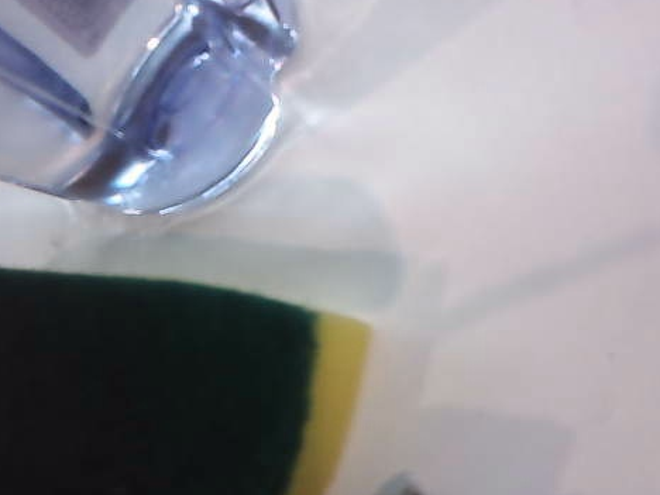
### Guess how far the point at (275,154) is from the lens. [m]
0.119 m.

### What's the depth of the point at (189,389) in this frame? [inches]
4.1 in.

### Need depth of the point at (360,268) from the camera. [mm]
112 mm.

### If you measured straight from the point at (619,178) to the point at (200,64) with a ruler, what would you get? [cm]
6.8 cm.

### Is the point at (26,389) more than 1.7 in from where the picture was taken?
Yes.

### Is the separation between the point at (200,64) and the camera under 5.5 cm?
No.

